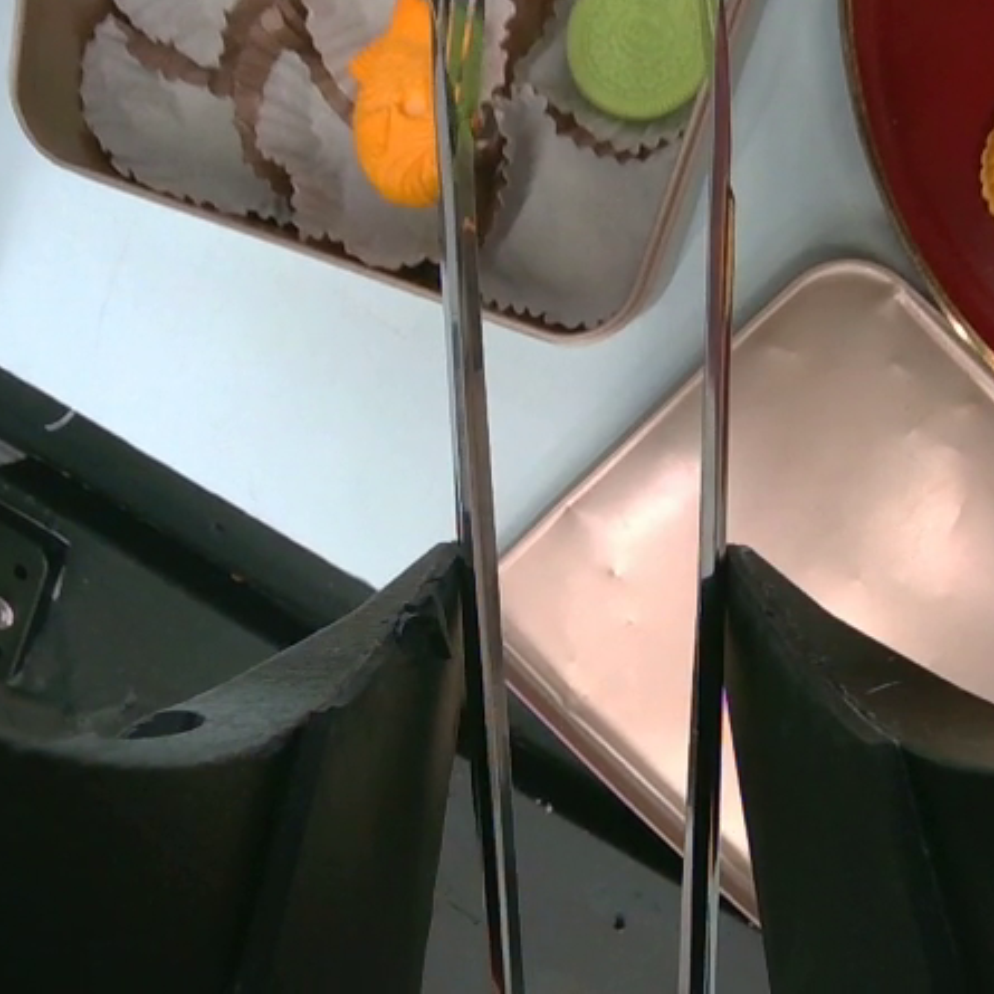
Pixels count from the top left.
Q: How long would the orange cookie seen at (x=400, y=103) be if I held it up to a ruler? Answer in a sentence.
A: The true length of the orange cookie seen at (x=400, y=103), not its pixel size, is 5.3 cm.
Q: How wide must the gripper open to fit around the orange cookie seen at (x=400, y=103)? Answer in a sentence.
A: A gripper closing on the orange cookie seen at (x=400, y=103) needs an opening of about 2.5 cm.
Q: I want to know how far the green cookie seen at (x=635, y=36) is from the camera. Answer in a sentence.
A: Relative to the camera, the green cookie seen at (x=635, y=36) sits at a depth of 24.3 cm.
